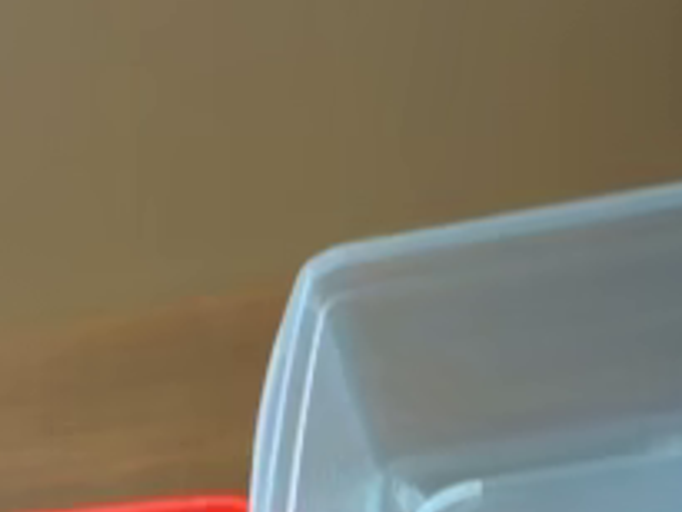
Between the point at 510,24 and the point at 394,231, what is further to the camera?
the point at 394,231

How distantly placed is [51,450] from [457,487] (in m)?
0.208

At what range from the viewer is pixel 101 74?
0.574 meters

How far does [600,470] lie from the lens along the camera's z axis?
404 millimetres

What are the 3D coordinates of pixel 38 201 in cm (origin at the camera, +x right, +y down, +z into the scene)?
(-17.1, -3.1, 60.4)

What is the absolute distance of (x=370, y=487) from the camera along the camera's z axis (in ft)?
1.332

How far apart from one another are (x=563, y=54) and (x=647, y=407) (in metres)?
0.220

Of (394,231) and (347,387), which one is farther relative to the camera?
(394,231)

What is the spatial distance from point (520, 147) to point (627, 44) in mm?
74

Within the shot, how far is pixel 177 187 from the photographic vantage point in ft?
1.966

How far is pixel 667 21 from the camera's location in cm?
55.8

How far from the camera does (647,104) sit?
576 mm

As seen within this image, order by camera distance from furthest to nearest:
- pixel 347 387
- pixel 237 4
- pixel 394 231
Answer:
pixel 394 231 → pixel 237 4 → pixel 347 387

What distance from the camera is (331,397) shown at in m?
0.355

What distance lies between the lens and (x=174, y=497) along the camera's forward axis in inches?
17.81

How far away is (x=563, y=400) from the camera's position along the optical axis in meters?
0.411

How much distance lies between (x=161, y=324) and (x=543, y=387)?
269mm

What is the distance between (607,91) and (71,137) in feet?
0.940

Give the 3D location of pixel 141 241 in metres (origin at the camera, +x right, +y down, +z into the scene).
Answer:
(-0.114, -0.008, 0.613)

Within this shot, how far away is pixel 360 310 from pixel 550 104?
23.7 cm

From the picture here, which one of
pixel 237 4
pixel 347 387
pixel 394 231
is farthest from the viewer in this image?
pixel 394 231

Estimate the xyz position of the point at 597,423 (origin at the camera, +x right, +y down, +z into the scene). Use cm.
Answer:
(9.7, 6.5, 41.6)
